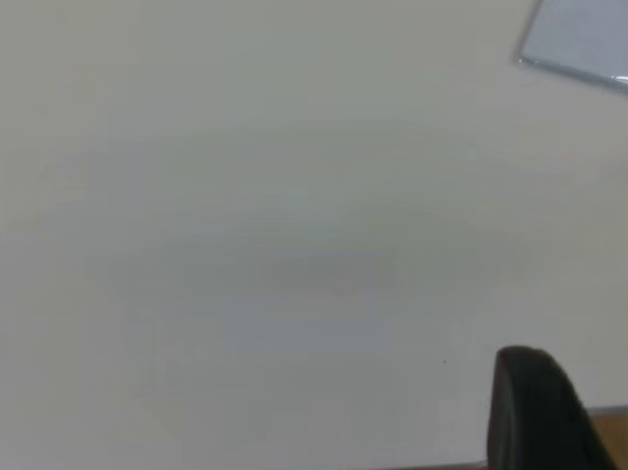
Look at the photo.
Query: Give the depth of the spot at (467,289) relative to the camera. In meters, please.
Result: 0.493 m
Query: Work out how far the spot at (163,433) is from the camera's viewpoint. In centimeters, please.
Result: 46.8 cm
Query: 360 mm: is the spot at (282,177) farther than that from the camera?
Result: yes
